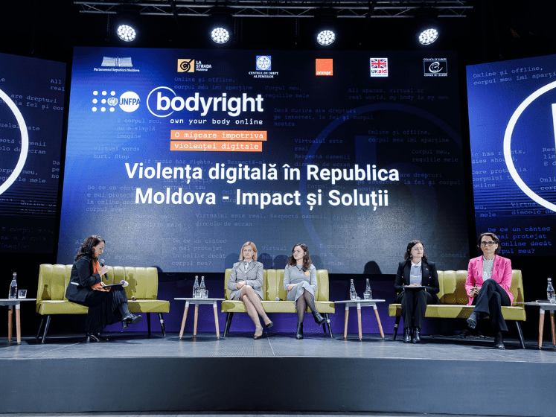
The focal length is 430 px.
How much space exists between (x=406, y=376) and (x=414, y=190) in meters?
2.82

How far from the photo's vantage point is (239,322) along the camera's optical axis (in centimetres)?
515

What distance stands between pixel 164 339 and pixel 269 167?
7.37 ft

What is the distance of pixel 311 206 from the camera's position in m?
5.09

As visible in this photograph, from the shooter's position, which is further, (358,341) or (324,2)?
(324,2)

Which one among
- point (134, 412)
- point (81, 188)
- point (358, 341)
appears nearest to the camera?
point (134, 412)

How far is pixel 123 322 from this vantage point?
384 centimetres

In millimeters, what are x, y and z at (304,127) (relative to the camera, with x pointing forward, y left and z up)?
(5228, -311, 972)

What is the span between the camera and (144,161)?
16.5ft

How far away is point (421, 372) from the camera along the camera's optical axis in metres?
2.74

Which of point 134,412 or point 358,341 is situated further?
point 358,341

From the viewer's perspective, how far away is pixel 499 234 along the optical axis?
4.96 metres

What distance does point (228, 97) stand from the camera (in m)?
5.26

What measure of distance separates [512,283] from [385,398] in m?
2.28

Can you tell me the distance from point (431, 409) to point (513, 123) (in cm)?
377

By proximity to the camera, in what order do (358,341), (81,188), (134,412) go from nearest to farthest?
(134,412), (358,341), (81,188)

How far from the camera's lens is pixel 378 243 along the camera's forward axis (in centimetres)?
504

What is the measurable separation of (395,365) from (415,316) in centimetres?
141

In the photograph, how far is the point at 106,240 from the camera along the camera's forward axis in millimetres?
4866

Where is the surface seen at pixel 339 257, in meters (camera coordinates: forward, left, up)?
(4.99, -0.70, -0.56)

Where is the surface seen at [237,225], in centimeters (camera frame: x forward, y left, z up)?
(500, 48, -19)

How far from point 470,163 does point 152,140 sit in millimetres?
3832

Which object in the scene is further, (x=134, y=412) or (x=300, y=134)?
(x=300, y=134)
